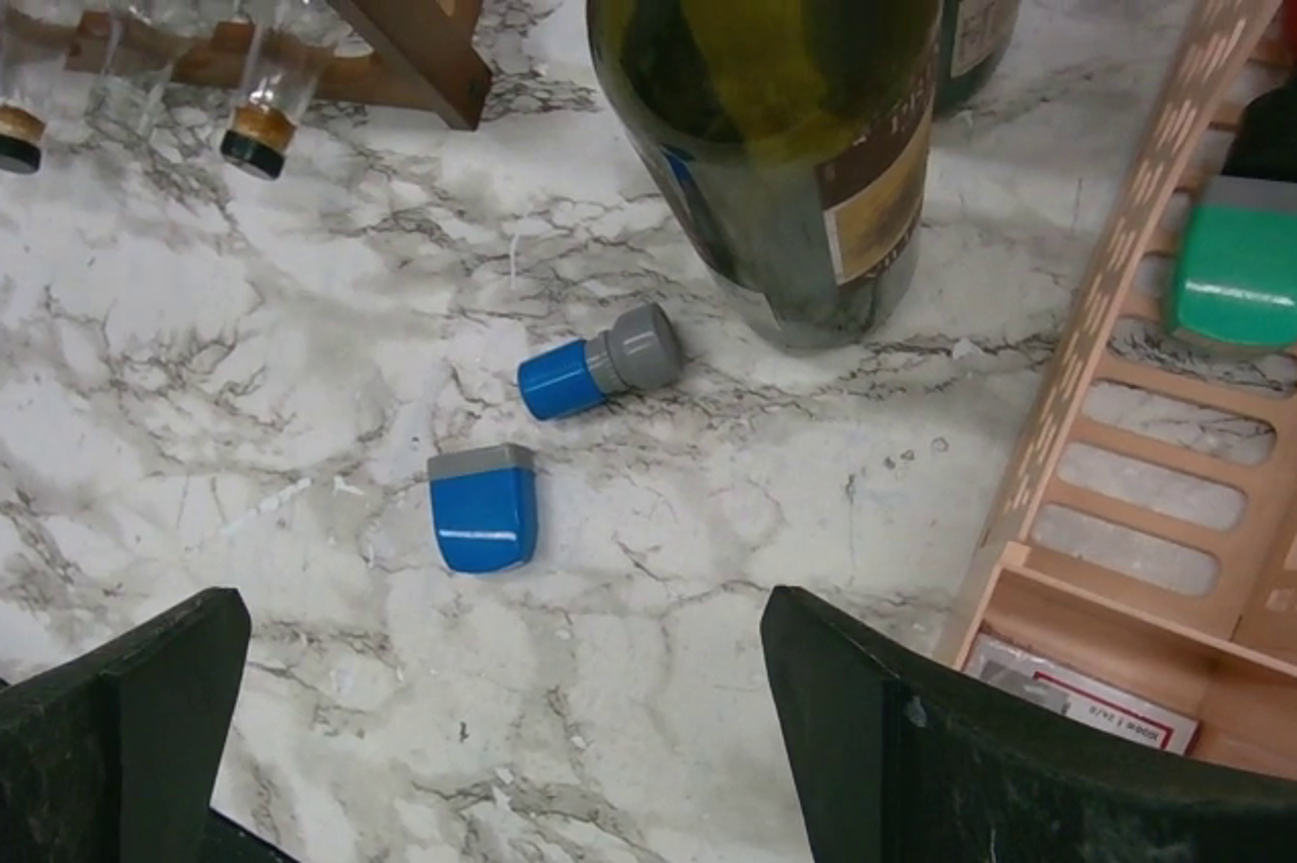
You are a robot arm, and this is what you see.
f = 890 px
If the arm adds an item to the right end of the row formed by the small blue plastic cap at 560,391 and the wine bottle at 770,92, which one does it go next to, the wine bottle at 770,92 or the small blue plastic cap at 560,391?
the wine bottle
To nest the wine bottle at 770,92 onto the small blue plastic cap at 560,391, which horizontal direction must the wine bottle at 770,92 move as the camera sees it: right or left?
left
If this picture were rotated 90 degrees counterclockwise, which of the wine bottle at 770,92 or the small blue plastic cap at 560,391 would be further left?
the wine bottle
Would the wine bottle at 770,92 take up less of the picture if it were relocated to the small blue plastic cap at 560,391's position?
yes
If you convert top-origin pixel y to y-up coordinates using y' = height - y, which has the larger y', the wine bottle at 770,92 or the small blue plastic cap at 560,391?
the wine bottle
